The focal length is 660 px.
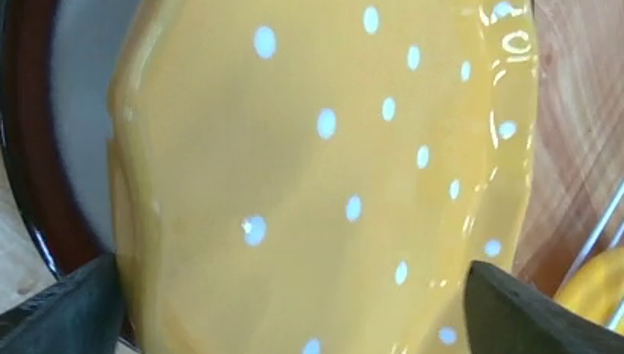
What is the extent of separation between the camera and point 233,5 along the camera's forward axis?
146 millimetres

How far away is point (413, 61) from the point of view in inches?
7.38

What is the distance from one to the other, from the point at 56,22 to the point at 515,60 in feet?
0.455

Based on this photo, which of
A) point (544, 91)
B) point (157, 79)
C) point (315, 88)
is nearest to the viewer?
point (157, 79)

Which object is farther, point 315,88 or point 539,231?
point 539,231

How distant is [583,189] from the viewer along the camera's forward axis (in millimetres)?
367

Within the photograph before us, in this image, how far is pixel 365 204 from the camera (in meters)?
0.181

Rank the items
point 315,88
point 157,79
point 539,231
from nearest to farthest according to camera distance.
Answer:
point 157,79
point 315,88
point 539,231

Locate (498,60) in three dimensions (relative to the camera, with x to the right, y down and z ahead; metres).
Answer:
(0.060, -0.037, 0.212)

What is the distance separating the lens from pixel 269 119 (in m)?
0.156

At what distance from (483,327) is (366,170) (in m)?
0.059

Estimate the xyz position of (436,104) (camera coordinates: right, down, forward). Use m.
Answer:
(0.037, -0.021, 0.196)

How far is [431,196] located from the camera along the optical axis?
7.86 inches

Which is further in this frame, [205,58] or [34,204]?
[34,204]

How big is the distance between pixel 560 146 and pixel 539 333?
25.6 centimetres

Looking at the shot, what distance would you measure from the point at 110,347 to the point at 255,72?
6.9 centimetres

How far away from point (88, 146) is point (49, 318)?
0.085 metres

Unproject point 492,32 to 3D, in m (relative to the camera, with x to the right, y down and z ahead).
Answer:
(0.057, -0.045, 0.209)

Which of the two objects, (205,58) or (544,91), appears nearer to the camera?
(205,58)

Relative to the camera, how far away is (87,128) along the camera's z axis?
18.2 cm

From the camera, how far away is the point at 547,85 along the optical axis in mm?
322

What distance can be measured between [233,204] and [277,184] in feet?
0.045

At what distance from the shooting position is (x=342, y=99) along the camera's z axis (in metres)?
0.171
